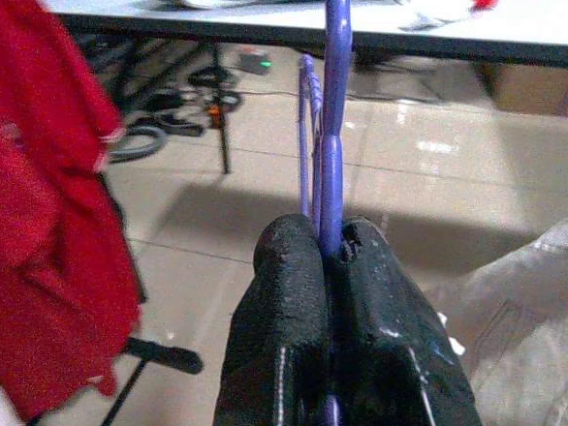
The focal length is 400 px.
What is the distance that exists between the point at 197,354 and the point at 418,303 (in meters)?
0.87

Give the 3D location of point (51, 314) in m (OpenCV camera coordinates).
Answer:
(-0.303, 0.132, 0.520)

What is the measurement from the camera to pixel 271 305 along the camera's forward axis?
6.2cm

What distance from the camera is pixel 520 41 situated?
36.5 cm

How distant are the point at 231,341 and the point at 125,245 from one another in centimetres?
67.3

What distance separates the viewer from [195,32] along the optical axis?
1.449 feet

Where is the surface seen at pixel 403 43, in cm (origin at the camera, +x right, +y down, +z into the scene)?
(12.2, -17.3, 39.2)

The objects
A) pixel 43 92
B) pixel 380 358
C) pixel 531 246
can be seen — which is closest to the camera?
pixel 380 358

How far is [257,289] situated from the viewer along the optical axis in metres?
0.07

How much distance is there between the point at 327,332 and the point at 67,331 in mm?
596

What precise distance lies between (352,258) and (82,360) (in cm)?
65.6

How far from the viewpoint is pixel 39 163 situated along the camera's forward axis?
470 millimetres

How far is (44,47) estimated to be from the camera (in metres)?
0.42

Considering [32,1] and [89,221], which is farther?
[89,221]

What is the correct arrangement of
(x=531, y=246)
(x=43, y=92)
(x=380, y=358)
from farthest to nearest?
(x=43, y=92) → (x=531, y=246) → (x=380, y=358)

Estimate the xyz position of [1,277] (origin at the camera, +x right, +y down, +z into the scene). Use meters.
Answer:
(-0.317, 0.072, 0.449)

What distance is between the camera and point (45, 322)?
1.700 ft

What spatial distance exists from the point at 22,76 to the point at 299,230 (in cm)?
46.9

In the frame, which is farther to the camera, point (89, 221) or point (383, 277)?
point (89, 221)

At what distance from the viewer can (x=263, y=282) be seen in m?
0.07

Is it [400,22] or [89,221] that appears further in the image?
[89,221]

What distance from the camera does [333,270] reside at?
74mm

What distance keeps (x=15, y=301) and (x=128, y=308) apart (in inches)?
11.27
